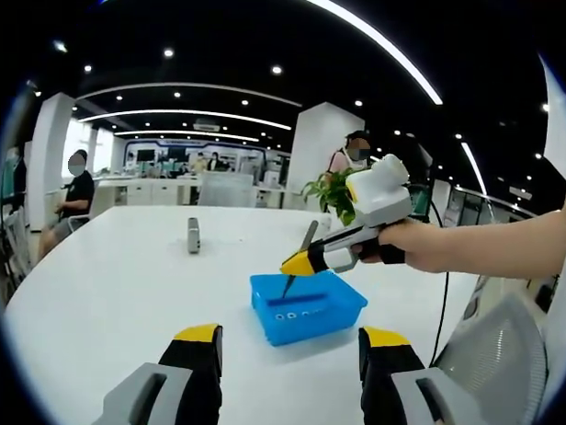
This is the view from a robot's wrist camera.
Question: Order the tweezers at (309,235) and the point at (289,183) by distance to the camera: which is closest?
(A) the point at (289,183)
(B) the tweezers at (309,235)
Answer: (B) the tweezers at (309,235)

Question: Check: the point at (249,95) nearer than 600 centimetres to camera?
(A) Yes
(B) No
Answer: (A) Yes

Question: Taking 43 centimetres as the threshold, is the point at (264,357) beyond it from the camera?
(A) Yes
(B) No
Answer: (B) No

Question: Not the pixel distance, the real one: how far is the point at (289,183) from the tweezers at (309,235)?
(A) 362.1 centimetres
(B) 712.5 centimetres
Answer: (A) 362.1 centimetres

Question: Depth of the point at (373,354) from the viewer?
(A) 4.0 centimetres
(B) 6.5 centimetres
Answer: (B) 6.5 centimetres

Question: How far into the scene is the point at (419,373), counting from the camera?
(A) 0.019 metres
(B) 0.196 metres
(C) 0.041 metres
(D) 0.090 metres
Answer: (C) 0.041 metres

